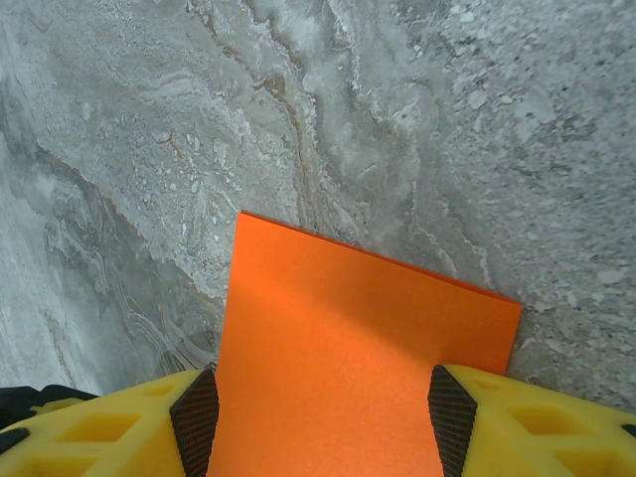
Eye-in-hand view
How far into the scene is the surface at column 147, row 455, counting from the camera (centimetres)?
6.0 centimetres
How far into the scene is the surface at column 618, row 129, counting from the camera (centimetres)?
7.2 centimetres
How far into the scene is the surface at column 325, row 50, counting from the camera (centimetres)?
11.3 centimetres
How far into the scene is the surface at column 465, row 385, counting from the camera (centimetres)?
7.8 centimetres
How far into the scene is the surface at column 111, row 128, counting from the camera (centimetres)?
19.9 centimetres
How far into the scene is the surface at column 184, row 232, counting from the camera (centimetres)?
16.3 centimetres
